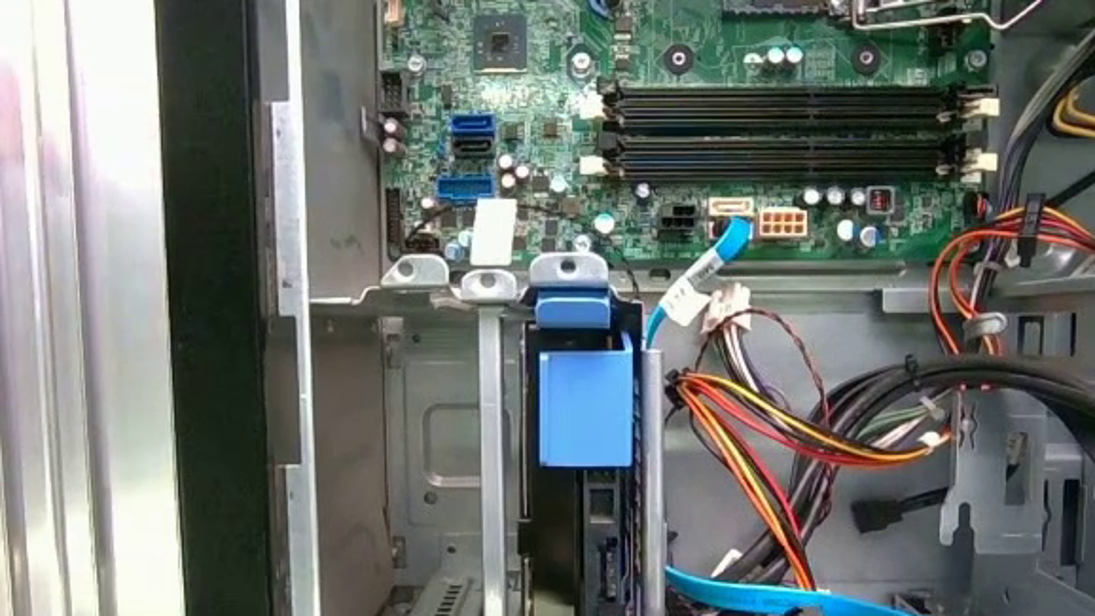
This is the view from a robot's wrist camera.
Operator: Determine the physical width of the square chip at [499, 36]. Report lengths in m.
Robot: Probably around 0.020 m.
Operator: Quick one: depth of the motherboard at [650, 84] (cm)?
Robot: About 29.8 cm.
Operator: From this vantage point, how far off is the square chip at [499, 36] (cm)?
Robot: Its depth is about 29.5 cm.
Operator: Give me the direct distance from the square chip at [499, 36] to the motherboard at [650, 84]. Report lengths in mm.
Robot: They're about 63 mm apart.
